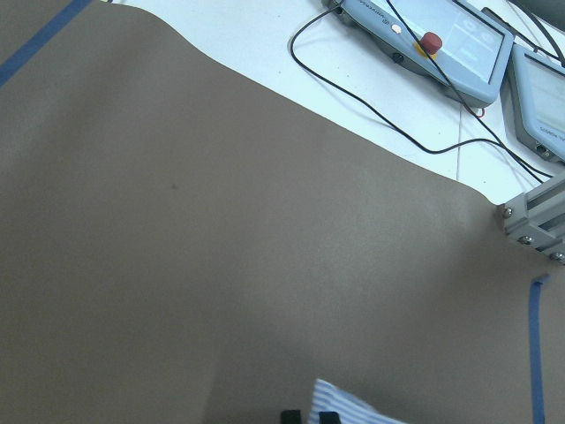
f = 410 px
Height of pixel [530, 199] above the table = 31 mm
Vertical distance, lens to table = 222 mm
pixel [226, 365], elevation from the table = 0 mm
